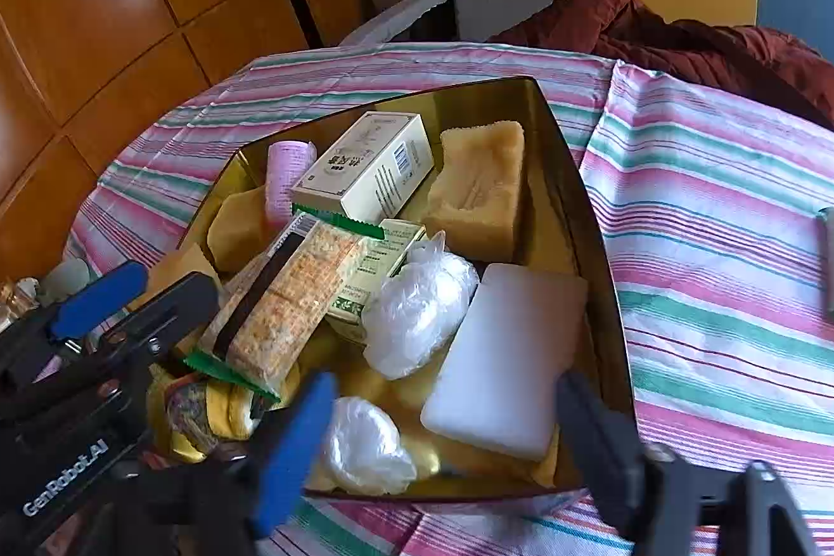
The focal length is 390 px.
Where would you grab the cracker packet at [289, 298], its left or right side, to pull it in toward the middle of the image?

right

For the cracker packet at [289, 298] to be kept by the crop, which half of the frame should be trimmed off, right or left?

right

If the camera had to face away from the dark red cloth at [705, 47], which way would it rotate, right or left?

left

Does the gold tray at [585, 206] appear somewhere other than left of the photo's centre?

yes

